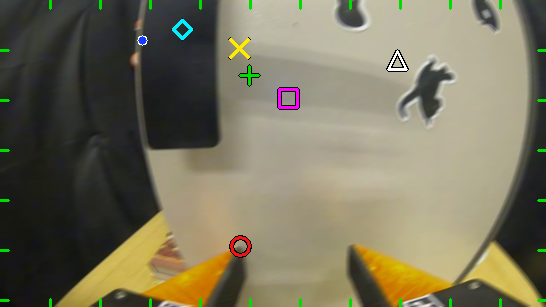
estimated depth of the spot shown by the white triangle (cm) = 11.6
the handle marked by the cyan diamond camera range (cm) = 9.1
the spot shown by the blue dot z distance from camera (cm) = 9.0
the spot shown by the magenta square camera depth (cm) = 11.9
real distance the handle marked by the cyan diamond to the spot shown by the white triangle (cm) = 12.1
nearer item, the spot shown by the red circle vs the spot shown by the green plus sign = spot shown by the green plus sign
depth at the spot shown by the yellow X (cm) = 10.8
